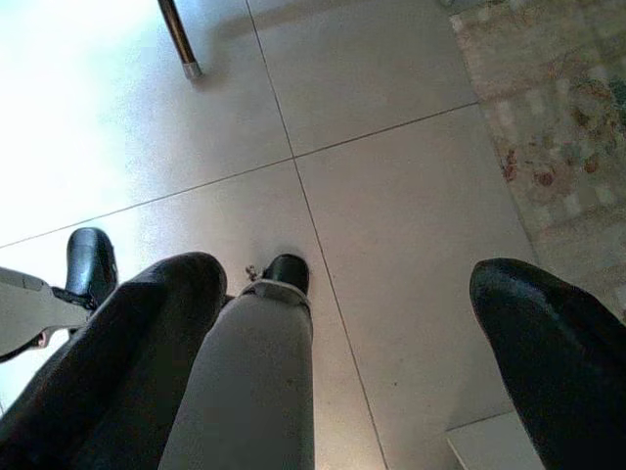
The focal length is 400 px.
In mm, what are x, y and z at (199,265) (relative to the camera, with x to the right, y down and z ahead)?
(-28, 8, 95)

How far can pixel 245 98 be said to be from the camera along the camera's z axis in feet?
2.065

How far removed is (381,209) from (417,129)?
0.141 meters

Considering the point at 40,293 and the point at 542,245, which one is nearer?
the point at 40,293

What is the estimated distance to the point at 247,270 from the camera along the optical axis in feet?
2.064

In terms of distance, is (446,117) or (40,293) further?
(446,117)

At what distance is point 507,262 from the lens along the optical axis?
9.0 cm

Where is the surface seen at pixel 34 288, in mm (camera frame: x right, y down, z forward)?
(-299, 61, 421)

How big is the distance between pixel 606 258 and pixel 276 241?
54.1 cm

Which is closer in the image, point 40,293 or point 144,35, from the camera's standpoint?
point 40,293

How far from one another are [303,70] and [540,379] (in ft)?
2.055

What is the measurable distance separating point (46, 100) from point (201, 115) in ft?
0.838

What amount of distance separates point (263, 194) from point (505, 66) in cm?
44.8

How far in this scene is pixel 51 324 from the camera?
1.491 ft

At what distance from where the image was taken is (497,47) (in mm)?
642

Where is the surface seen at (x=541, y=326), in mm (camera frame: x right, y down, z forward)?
(42, 18, 73)

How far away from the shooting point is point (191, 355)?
3.35 inches

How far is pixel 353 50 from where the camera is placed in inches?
24.83

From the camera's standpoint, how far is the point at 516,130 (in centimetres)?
64.2

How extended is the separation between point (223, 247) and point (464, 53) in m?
0.502

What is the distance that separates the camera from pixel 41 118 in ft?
2.083
